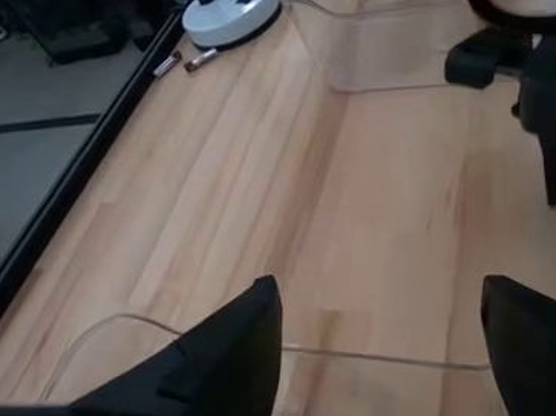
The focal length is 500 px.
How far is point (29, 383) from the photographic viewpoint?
15.67 inches

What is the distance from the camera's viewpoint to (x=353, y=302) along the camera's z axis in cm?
32.6

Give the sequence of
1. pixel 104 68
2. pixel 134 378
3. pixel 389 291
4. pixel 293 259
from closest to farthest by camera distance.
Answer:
pixel 134 378, pixel 389 291, pixel 293 259, pixel 104 68

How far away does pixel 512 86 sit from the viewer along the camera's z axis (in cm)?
38.8

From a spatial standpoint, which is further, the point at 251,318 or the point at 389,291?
the point at 389,291

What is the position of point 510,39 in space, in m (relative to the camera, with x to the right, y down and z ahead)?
(0.134, -0.097, 0.273)

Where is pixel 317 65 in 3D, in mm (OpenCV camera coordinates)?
(38, -134, 464)

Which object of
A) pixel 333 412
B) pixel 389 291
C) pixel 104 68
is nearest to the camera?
pixel 333 412

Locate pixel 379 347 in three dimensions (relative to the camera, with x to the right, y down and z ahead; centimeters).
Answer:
(6.3, 8.6, 29.9)

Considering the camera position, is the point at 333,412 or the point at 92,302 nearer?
the point at 333,412

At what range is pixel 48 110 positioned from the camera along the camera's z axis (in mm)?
2824

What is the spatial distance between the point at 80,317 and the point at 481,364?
31.6cm

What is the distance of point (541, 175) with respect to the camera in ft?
1.069

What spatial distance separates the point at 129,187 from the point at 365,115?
0.243 meters

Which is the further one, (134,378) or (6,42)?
(6,42)

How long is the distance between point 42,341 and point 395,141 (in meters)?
0.332

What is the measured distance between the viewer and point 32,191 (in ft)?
7.716

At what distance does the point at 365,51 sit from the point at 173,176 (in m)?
0.215

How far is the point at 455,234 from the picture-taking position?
1.069 feet

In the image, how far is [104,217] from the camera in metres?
0.495

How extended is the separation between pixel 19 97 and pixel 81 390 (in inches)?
123.81

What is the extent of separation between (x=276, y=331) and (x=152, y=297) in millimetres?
324

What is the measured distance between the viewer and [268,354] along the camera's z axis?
0.090 meters
